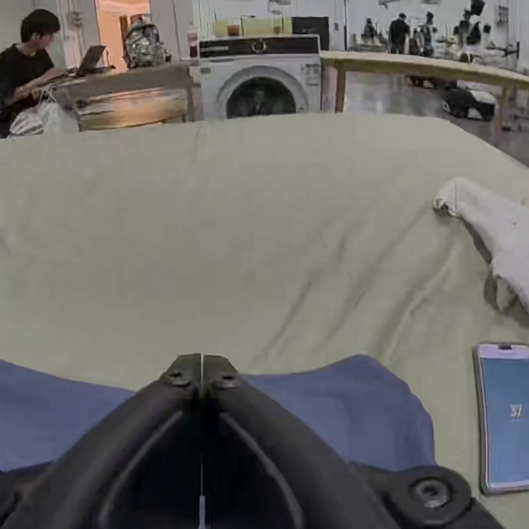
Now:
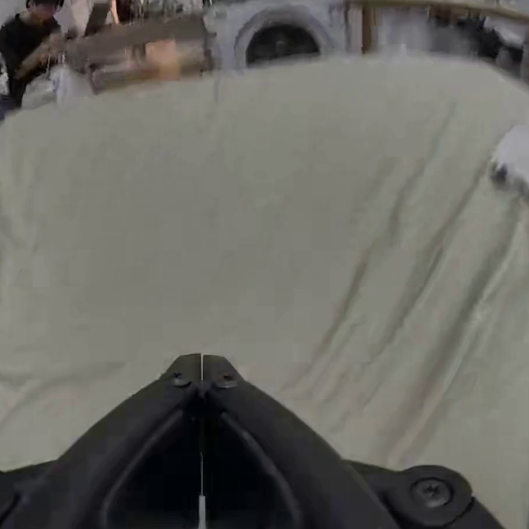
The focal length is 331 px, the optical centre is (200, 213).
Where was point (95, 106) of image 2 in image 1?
[87, 139]
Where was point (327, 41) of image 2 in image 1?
[303, 97]
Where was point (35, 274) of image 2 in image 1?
[29, 277]
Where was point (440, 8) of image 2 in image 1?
[415, 69]
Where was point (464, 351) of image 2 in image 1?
[401, 343]
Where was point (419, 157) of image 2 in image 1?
[372, 197]
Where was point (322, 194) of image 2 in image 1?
[284, 224]
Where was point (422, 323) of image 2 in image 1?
[364, 322]
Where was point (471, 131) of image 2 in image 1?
[422, 176]
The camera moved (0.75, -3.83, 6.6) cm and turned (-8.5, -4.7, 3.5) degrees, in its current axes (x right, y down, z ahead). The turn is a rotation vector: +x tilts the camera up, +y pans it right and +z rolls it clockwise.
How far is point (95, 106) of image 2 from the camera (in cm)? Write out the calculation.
In image 1: (87, 139)
Lens distortion: too large to triangulate
Depth by eye ~ 93.0 cm
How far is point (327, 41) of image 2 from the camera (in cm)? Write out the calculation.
In image 1: (303, 97)
Lens distortion: too large to triangulate
Depth by eye ~ 130.9 cm
